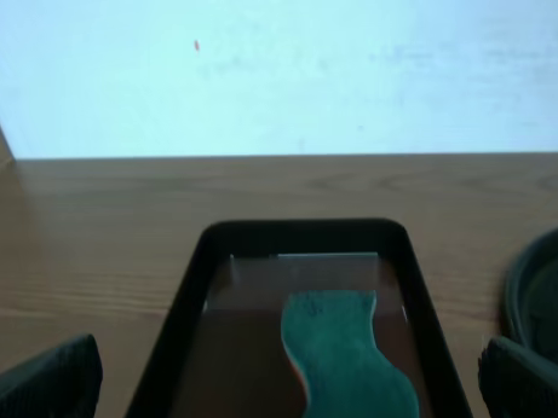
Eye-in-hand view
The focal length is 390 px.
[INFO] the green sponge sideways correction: 4.2 cm right.
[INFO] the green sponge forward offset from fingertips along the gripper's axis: 8.7 cm.
